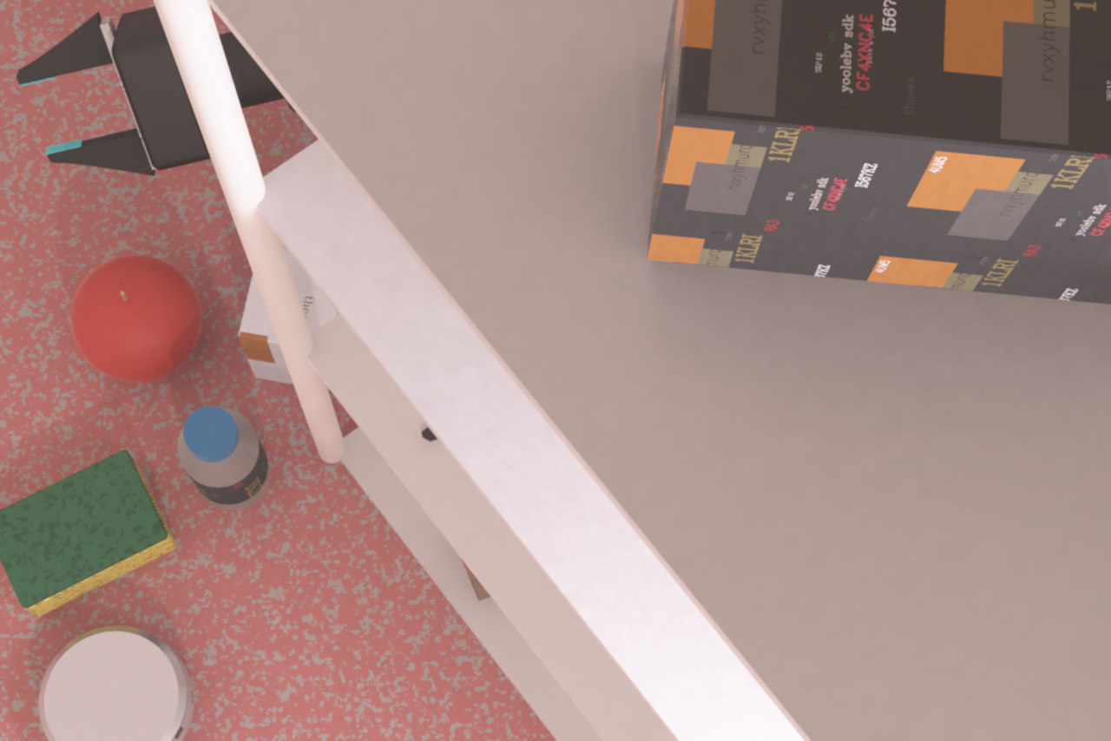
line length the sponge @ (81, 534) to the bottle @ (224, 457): 109 millimetres
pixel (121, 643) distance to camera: 1087 millimetres
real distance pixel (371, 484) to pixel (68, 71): 304 millimetres
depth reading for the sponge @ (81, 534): 1105 millimetres
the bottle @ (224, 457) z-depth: 1067 millimetres
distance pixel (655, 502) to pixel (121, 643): 637 millimetres
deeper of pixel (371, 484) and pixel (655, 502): Pixel (371, 484)
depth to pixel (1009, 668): 516 millimetres
